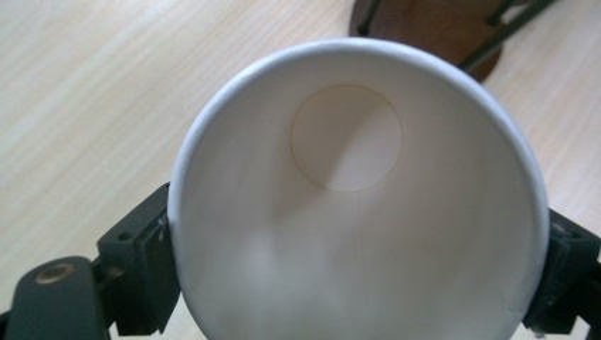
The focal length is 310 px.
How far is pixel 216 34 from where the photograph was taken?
0.217m

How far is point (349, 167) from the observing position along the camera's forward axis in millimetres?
159

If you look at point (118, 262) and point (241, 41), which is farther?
point (241, 41)

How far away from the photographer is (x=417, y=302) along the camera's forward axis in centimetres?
8.5

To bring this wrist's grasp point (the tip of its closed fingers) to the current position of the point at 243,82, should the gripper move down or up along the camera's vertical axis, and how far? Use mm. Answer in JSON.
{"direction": "up", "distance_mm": 25}

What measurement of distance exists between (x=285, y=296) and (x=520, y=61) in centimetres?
23.7

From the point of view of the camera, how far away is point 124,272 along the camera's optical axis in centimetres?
6.2

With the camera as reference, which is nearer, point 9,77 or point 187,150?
point 187,150

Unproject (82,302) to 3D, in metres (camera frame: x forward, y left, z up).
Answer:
(0.052, 0.037, -0.022)

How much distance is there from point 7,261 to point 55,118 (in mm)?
94

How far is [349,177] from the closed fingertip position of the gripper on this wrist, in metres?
0.049

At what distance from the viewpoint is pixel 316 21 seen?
22.1 cm

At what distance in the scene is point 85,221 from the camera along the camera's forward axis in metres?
0.193

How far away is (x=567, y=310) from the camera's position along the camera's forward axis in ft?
0.205

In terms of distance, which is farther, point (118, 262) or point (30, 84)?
point (30, 84)

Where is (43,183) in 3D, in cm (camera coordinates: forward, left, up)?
(19.6, 16.6, -0.8)

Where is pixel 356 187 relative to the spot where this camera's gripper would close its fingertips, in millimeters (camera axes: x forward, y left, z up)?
(46, -19, -2)

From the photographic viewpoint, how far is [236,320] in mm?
80

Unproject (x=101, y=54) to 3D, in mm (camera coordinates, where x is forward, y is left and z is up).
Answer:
(212, 139, 81)

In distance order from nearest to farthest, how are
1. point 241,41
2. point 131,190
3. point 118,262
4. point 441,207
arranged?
point 118,262 < point 441,207 < point 131,190 < point 241,41

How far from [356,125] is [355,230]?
0.174ft

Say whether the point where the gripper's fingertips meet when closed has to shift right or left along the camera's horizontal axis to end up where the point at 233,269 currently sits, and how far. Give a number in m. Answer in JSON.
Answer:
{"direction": "left", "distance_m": 0.029}

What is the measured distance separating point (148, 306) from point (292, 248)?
55mm

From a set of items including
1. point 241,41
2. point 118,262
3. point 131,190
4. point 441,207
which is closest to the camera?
point 118,262

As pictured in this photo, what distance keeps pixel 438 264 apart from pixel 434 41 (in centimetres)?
17.4

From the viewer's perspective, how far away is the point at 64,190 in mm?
196

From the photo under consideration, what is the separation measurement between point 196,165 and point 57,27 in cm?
22.9
